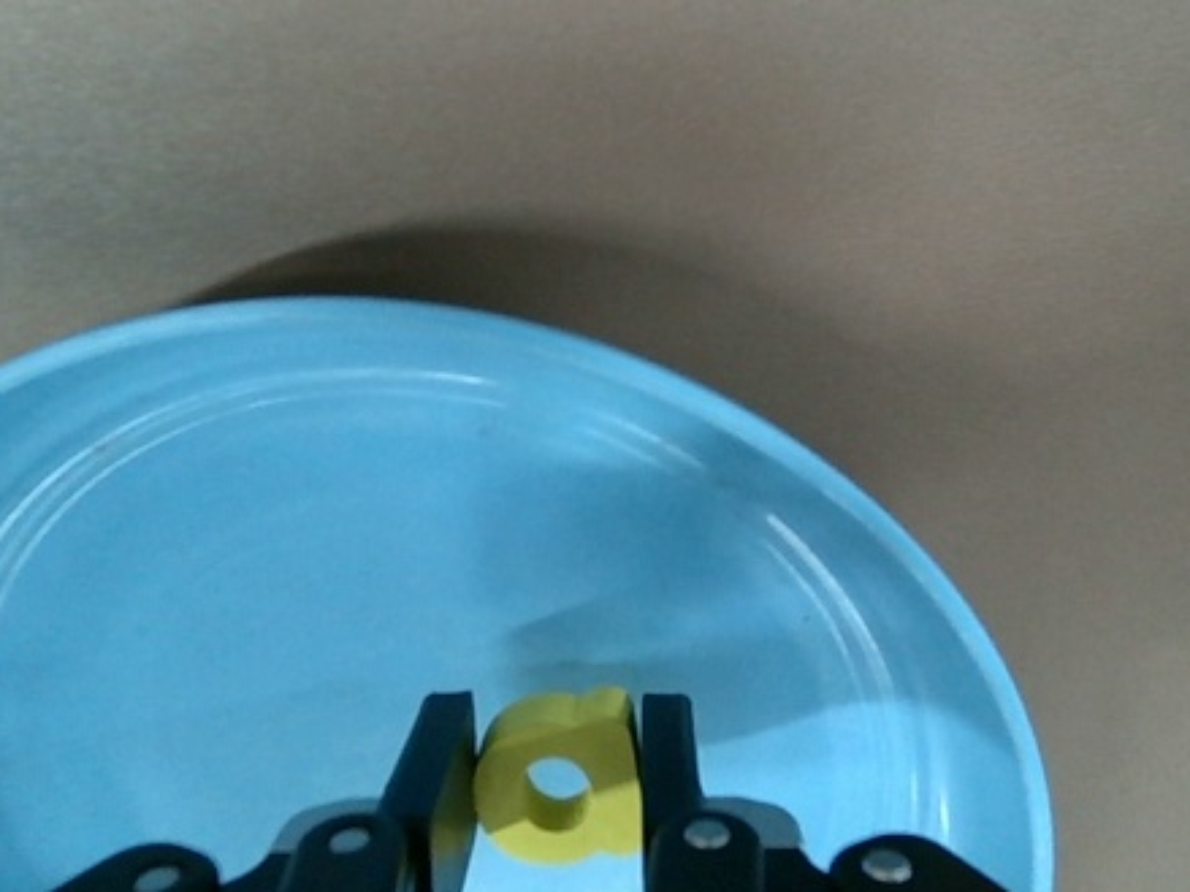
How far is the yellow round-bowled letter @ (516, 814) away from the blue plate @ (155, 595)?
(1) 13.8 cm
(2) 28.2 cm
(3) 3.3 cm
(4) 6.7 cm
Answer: (4)
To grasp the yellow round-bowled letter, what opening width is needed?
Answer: 2.3 cm
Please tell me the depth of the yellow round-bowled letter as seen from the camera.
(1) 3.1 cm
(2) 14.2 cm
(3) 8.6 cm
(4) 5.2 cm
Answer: (2)
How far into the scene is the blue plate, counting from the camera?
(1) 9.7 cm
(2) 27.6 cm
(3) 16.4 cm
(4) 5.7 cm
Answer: (3)
